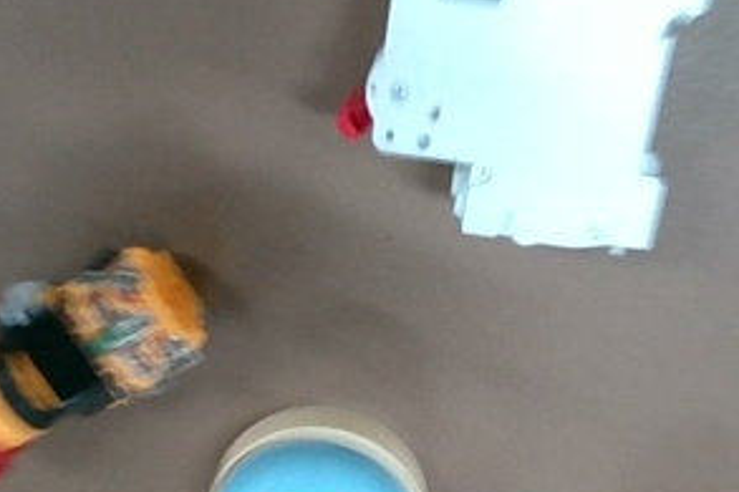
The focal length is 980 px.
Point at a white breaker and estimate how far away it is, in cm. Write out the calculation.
Pixel: (548, 66)
Endpoints: (387, 22), (661, 89)
Apparent size = √((661 - 387)² + (89 - 22)²) = 282 px
Actual size ≈ 6.1 cm
Depth = focal length · actual size / apparent size = 980 · 6.1 / 282 = 21.2 cm
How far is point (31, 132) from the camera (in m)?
0.262
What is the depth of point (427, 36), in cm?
21.1
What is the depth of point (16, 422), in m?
0.257
